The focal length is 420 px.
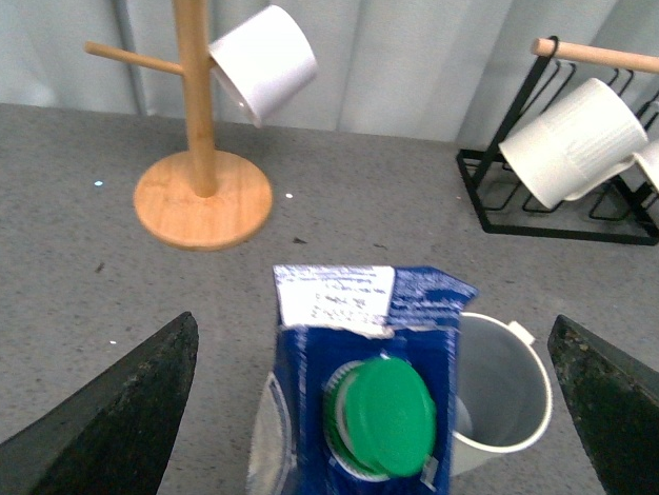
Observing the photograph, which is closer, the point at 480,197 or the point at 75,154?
the point at 75,154

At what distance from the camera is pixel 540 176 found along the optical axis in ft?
1.253

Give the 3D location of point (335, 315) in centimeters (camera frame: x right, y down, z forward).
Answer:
(0.2, 2.0, 12.2)

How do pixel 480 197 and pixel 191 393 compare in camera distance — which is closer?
pixel 191 393

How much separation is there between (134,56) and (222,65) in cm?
5.9

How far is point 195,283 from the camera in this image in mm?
353

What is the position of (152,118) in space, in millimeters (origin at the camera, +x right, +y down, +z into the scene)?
(-205, -149, 486)

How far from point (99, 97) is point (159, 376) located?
485 millimetres

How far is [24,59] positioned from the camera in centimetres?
43.2

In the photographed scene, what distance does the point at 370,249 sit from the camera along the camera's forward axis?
41.4 centimetres

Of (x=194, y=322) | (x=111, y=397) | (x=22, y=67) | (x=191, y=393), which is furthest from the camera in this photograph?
(x=22, y=67)

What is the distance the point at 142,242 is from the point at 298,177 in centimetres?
17.6

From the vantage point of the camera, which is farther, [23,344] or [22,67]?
[22,67]

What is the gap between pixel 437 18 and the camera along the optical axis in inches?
17.18

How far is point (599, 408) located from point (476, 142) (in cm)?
54.8

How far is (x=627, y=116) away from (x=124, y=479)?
1.399 ft

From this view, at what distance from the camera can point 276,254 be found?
390 mm

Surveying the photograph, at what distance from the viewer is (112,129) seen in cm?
46.3

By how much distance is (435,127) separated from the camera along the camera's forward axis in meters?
0.548

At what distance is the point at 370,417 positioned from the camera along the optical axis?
0.342 ft

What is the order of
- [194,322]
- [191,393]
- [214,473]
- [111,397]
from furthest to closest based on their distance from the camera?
[191,393]
[214,473]
[194,322]
[111,397]

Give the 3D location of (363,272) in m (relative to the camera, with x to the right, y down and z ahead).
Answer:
(0.011, 0.008, 0.131)

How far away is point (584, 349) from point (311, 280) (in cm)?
7.2
